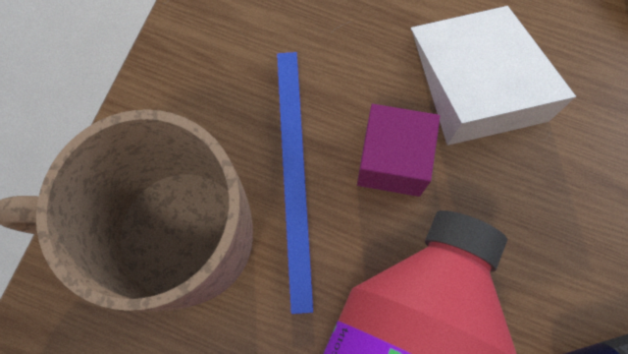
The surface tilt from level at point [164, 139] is 89 degrees.
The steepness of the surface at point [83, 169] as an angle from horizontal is 89 degrees.
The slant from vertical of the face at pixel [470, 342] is 77 degrees.
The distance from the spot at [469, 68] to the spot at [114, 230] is 18 centimetres.
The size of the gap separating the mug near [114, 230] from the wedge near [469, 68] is 10 centimetres.
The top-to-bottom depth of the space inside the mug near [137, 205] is 7 centimetres.
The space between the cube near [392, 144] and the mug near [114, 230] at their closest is 5 centimetres.
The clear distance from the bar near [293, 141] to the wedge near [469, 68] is 6 centimetres.
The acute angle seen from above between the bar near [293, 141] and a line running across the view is 86 degrees.
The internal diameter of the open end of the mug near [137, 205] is 6 centimetres.
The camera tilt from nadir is 15 degrees.
